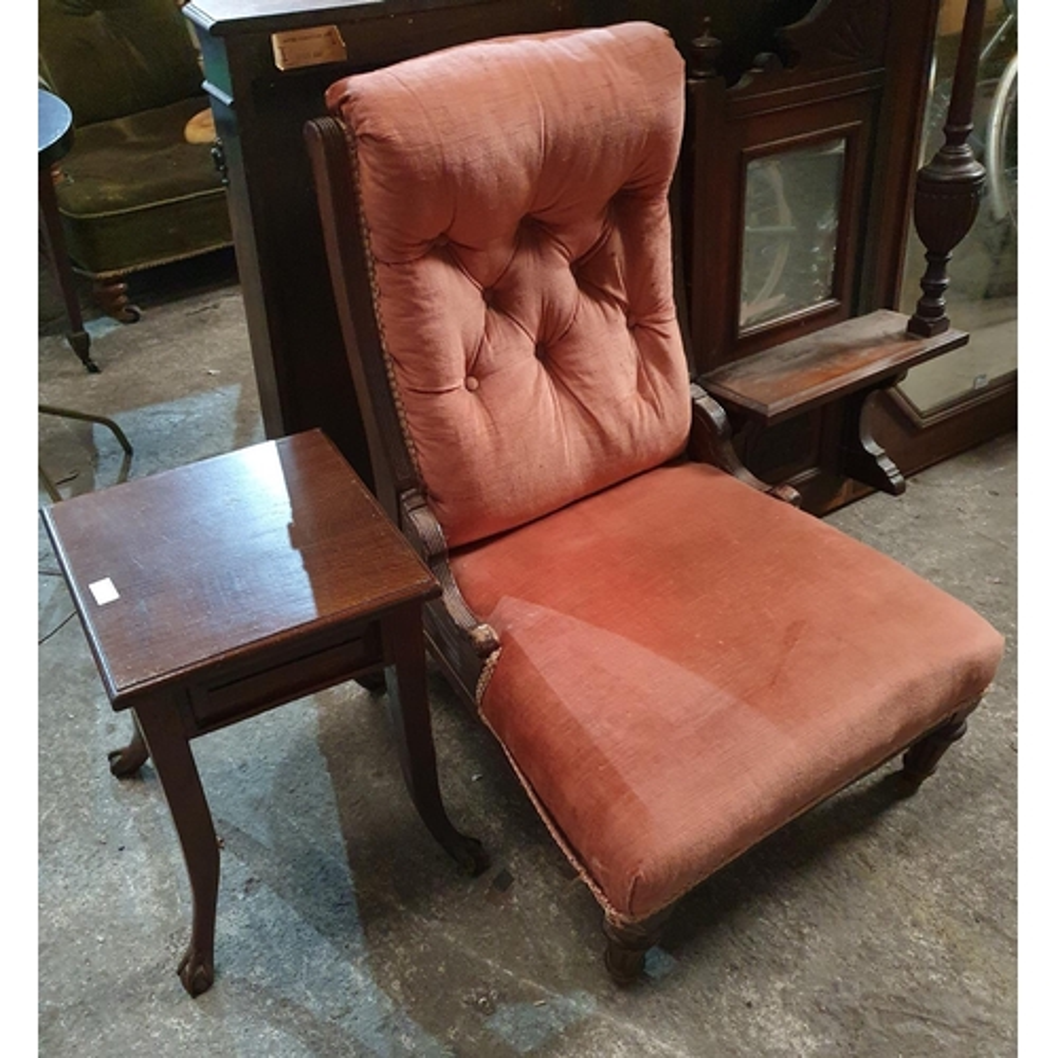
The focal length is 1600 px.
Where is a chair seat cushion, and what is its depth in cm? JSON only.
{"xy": [703, 671], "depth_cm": 169.3}
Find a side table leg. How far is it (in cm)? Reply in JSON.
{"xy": [189, 834], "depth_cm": 166.2}
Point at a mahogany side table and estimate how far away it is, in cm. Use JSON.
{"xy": [248, 621], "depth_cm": 157.8}
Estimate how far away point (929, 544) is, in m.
2.411
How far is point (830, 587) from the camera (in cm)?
179.8
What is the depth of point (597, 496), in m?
1.952
